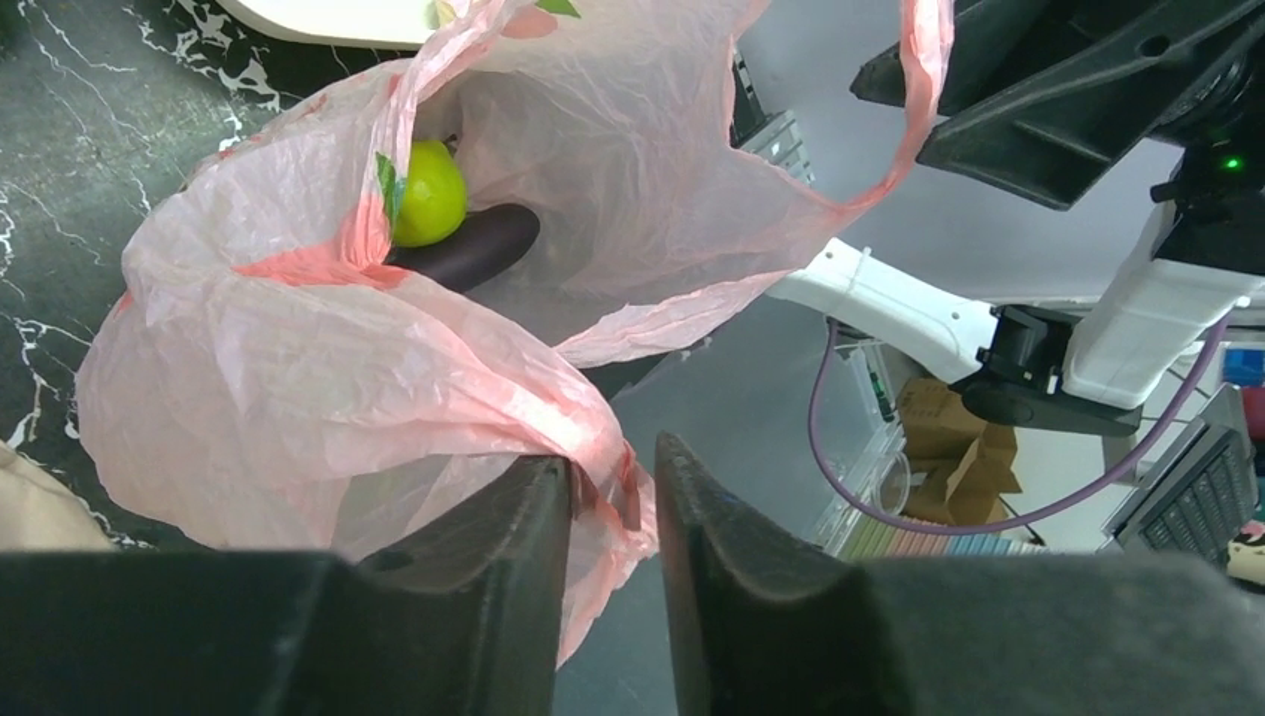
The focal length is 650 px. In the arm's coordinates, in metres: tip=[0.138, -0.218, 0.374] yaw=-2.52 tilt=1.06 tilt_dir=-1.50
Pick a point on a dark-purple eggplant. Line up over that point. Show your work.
Dark-purple eggplant: at (467, 260)
Where the gripper would land: (228, 373)
Offset right in the picture ~ 0.119 m
Offset up in the picture ~ 0.073 m
Picture right, in the arm's axes = (cos(yaw), sin(yaw)) = (cos(-2.52), sin(-2.52)) = (-0.813, -0.582)
Picture up, in the arm's axes = (-sin(yaw), cos(yaw)) = (0.582, -0.813)
Move = offset right * picture right + offset up * picture up = 0.119 * (-0.813, -0.582) + 0.073 * (0.582, -0.813) = (-0.054, -0.129) m
Goal = tip + move = (0.138, -0.218) + (-0.054, -0.129) = (0.084, -0.347) m
Length of the move = sqrt((-0.054)**2 + (-0.129)**2) = 0.140 m
Lined up already (within 0.02 m)? 0.140 >= 0.02, so no
